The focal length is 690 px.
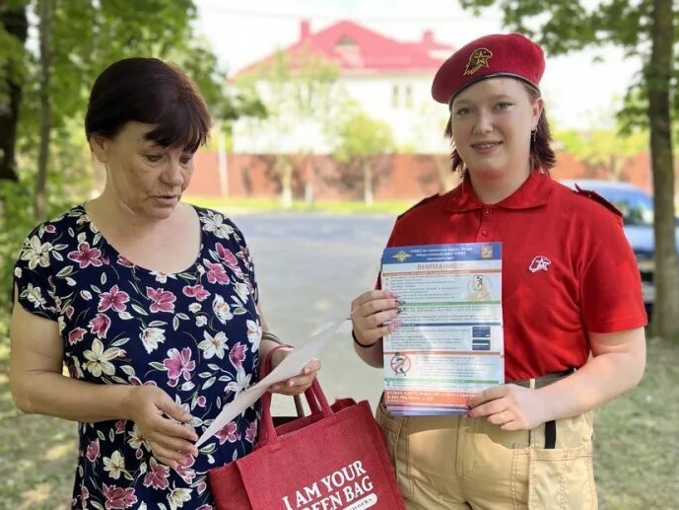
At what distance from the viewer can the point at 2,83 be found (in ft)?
22.0

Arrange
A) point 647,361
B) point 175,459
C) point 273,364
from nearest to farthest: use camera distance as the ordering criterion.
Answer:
point 175,459 → point 273,364 → point 647,361

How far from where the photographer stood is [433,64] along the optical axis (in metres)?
41.3

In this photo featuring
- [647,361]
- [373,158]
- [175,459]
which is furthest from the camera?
[373,158]

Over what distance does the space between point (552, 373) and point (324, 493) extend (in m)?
0.63

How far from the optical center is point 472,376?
64.4 inches

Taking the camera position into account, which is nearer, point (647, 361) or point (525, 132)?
point (525, 132)

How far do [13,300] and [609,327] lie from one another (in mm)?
1398

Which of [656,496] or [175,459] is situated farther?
[656,496]

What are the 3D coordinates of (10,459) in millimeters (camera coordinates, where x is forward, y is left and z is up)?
(4714, 2236, -1386)

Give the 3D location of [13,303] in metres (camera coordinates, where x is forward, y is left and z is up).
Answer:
(1.65, 0.77, -0.11)

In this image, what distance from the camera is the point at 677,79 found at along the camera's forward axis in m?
7.21

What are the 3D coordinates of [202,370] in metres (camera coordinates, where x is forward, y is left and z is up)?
(1.65, 0.33, -0.27)

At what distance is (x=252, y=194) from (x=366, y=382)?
2731 cm

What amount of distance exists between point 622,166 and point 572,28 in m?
26.5

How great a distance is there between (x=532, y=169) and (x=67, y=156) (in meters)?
7.92

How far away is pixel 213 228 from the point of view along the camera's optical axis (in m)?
1.83

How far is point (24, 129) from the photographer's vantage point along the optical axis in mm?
7661

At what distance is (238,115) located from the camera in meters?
8.02

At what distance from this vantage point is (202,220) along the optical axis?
6.05 feet

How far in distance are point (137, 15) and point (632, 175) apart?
29431mm

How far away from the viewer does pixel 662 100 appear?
6.95 m

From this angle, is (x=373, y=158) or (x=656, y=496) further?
(x=373, y=158)
